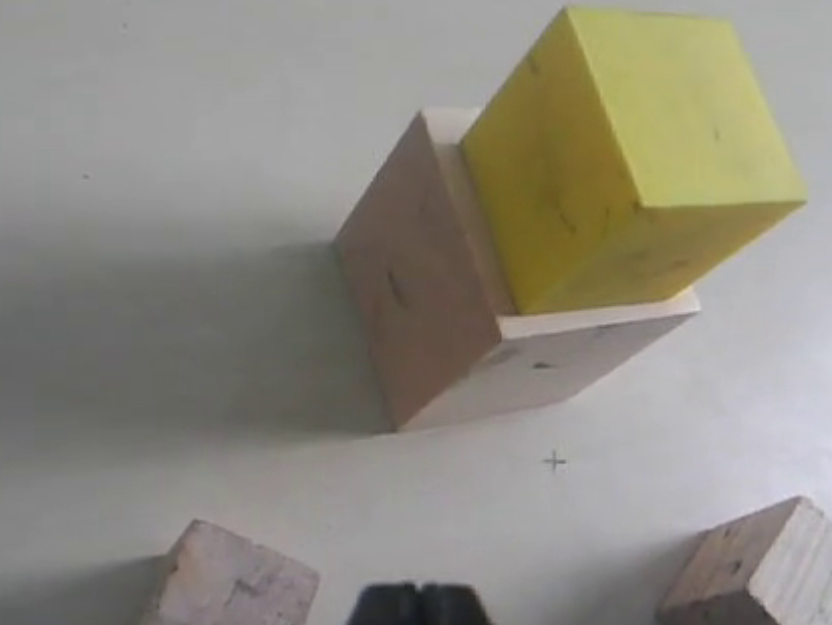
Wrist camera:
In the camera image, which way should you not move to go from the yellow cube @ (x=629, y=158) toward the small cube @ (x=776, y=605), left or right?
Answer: left
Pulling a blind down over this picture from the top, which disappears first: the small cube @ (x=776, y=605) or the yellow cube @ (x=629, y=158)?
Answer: the yellow cube
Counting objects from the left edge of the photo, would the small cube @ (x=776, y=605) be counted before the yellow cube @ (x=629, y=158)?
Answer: no
